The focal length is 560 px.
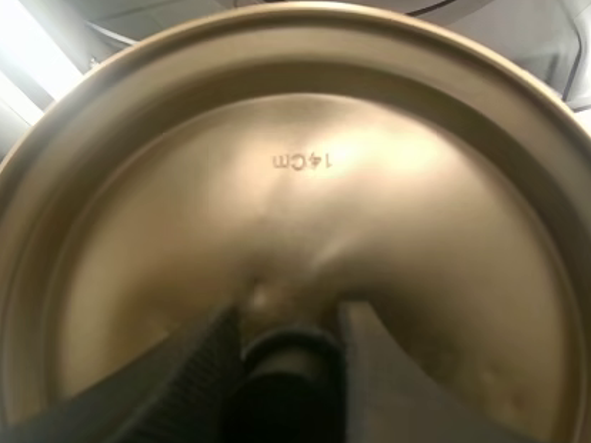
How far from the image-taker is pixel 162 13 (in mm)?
2326

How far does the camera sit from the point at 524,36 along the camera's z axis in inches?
68.70

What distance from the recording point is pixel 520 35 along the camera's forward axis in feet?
5.741

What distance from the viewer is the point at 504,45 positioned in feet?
5.719

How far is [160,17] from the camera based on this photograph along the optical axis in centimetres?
234.7

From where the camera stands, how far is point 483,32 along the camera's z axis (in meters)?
1.771

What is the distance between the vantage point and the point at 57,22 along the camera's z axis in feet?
6.400

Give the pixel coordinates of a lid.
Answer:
(317,143)

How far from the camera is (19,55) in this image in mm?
1645
